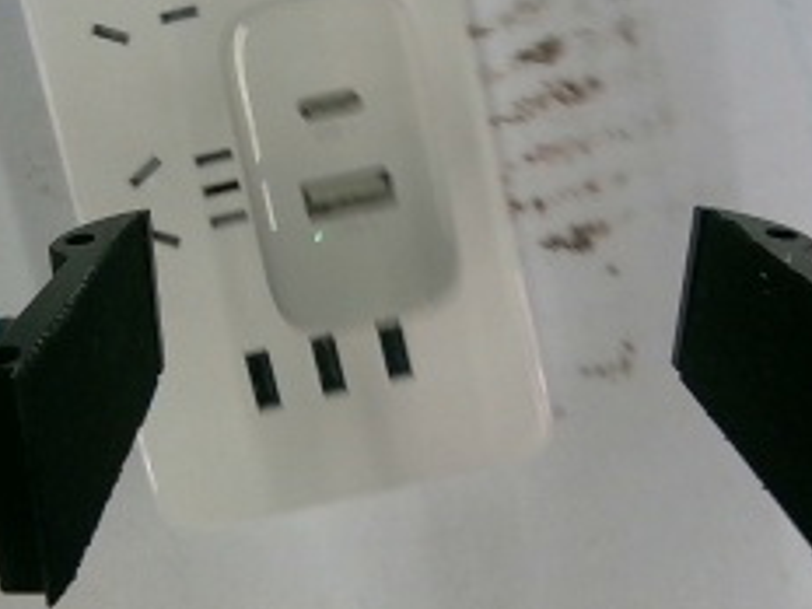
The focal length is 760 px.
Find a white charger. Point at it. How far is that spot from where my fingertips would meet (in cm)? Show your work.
Where the fingertips would meet: at (398, 257), depth ~ 11.2 cm
White charger: at (341, 159), depth ~ 15.4 cm
Forward = object depth - fingertip depth = 15.4 - 11.2 = 4.2 cm
Right of the fingertips ~ -0.8 cm
Down from the fingertips ~ -1.7 cm
Straight-line distance = sqrt(forward**2 + right**2 + down**2) = sqrt(4.2**2 + (-0.8)**2 + (-1.7)**2) = 4.6 cm
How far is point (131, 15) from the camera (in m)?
0.152
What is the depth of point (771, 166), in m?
0.183
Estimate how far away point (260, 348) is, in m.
0.157
